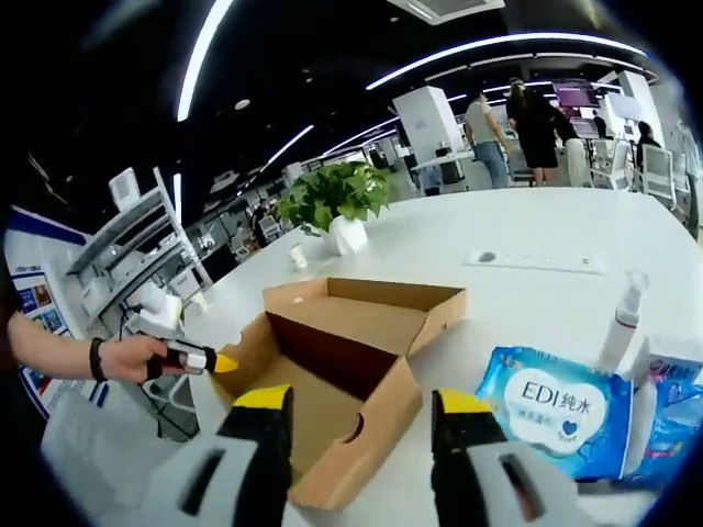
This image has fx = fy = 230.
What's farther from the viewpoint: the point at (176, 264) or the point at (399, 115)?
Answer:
point at (399, 115)
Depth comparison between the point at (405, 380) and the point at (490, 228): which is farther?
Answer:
point at (490, 228)
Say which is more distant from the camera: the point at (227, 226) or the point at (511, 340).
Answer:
point at (227, 226)
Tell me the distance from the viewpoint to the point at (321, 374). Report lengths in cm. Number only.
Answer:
31.9
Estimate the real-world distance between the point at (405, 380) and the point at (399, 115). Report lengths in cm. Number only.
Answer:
598.4
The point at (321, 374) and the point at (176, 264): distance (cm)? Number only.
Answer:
513.8
